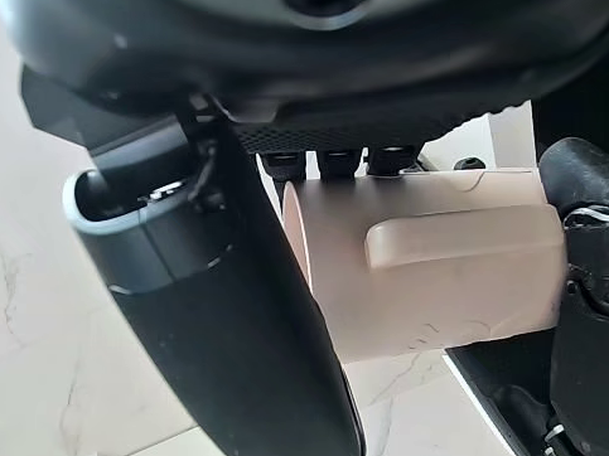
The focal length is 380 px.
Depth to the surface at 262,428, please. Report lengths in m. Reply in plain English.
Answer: The camera is 0.074 m from the surface at 262,428.
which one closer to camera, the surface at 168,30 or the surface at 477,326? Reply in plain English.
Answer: The surface at 168,30 is nearer.
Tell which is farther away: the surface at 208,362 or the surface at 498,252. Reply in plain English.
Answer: I'd go with the surface at 498,252.
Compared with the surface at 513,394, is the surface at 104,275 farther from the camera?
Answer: no
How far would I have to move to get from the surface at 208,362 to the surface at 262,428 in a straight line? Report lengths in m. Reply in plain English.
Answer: Straight line: 0.020 m.
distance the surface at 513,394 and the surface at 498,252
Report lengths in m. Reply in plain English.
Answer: Around 0.089 m, point to point.
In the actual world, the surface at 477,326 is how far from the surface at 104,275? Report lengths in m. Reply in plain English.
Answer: Around 0.134 m.
